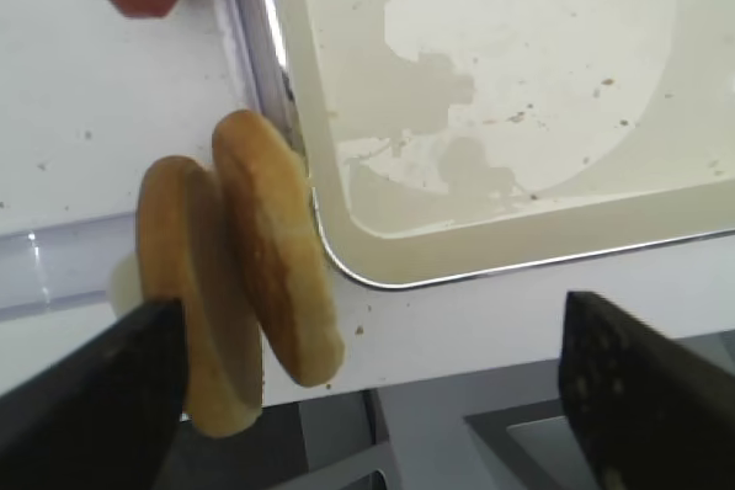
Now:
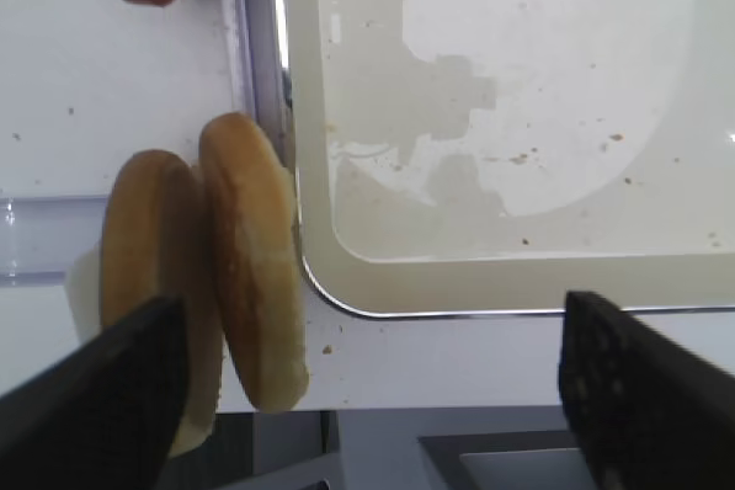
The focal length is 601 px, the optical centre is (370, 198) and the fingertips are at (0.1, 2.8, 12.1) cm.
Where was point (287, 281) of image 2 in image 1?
[311, 253]
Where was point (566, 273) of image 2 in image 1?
[577, 221]
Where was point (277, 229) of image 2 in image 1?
[295, 206]
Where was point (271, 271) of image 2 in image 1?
[295, 246]
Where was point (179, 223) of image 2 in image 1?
[204, 218]
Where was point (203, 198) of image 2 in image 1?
[222, 197]
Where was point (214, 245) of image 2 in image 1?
[239, 237]
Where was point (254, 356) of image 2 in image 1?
[289, 332]
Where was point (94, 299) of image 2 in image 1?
[137, 294]
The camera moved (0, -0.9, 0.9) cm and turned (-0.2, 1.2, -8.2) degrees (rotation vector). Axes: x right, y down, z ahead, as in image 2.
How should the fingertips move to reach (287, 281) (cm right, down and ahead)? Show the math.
Same point in image 1: (311, 253)
Lens distortion: small
Corrected for the turn = (311, 253) rotated by (0.2, -1.2, 8.2) degrees = (291, 241)
Shift in y = 241 - 281 = -40 px
Pixels from centre = 241 - 198 = 43 px
Depth = (focal length * move down - pixels from centre * move ahead) / shift = (601 * (-0.9) - 43 * 0.9) / (-40) = (-540.9 - 38.7) / (-40) = -579.6 / (-40) = 14.5 cm
Right of the camera = (x - centre x) * depth / focal length = (287 - 370) * 14.5 / 601 = -2.0 cm
Down from the camera = (y - centre y) * depth / focal length = (281 - 198) * 14.5 / 601 = 2.0 cm
Offset = (right, down, depth) - fingertips = (-2.0, 2.0, 14.5) - (0.1, 2.8, 12.1) = (-2.1, -0.8, 2.4) cm
Between the fingers? no
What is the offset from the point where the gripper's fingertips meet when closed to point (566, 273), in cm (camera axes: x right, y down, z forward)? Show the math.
Same point in image 1: (577, 221)
Lens distortion: small
Corrected for the turn = (577, 221) rotated by (0.2, -1.2, 8.2) degrees = (558, 247)
Shift in y = 247 - 273 = -26 px
Pixels from centre = 247 - 198 = 49 px
Depth = (focal length * move down - pixels from centre * move ahead) / shift = (601 * (-0.9) - 49 * 0.9) / (-26) = (-540.9 - 44.1) / (-26) = -585 / (-26) = 22.5 cm
Right of the camera = (x - centre x) * depth / focal length = (566 - 370) * 22.5 / 601 = 7.3 cm
Down from the camera = (y - centre y) * depth / focal length = (273 - 198) * 22.5 / 601 = 2.8 cm
Offset = (right, down, depth) - fingertips = (7.3, 2.8, 22.5) - (0.1, 2.8, 12.1) = (7.2, 0.0, 10.4) cm
Between the fingers? no
